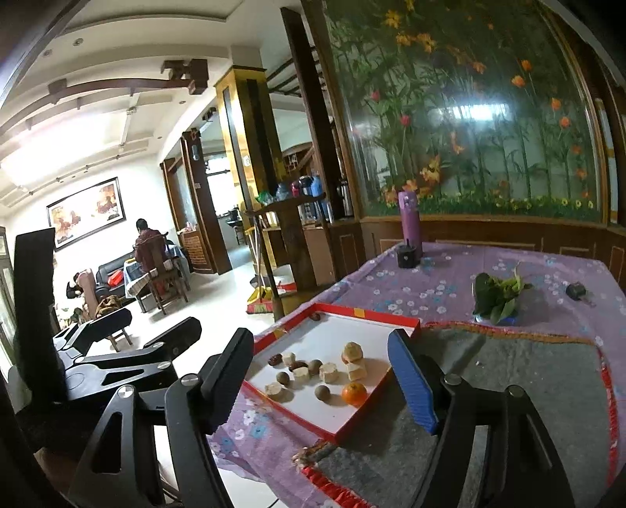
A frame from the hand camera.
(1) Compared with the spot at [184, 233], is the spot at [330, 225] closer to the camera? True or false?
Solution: True
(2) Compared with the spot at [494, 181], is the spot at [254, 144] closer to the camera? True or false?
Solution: False
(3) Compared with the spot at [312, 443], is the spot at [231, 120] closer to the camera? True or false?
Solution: False
